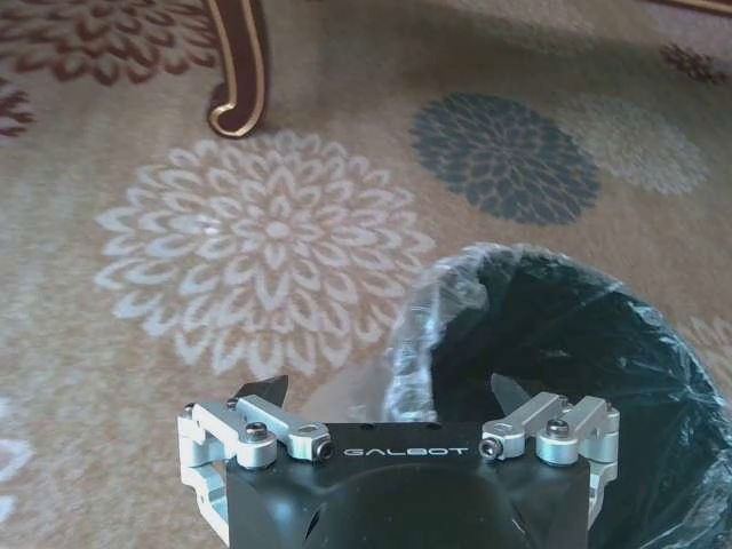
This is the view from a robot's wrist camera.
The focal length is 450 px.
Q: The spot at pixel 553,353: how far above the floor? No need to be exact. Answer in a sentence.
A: Relative to the floor, the height of the spot at pixel 553,353 is 16cm.
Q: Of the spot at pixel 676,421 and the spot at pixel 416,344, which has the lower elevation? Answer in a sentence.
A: Of the spot at pixel 676,421 and the spot at pixel 416,344, the spot at pixel 676,421 is lower.
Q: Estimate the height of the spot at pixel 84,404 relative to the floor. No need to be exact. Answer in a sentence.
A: Measured up from the floor, the spot at pixel 84,404 is at 0cm.
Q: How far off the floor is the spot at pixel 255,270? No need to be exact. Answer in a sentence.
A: Measured up from the floor, the spot at pixel 255,270 is at 0cm.
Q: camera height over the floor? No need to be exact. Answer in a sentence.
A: The camera is 49cm above the floor.
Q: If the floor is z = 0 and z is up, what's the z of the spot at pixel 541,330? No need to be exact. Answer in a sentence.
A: The spot at pixel 541,330 is 18cm above the floor.
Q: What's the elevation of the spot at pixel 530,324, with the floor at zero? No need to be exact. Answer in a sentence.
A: Relative to the floor, the height of the spot at pixel 530,324 is 19cm.
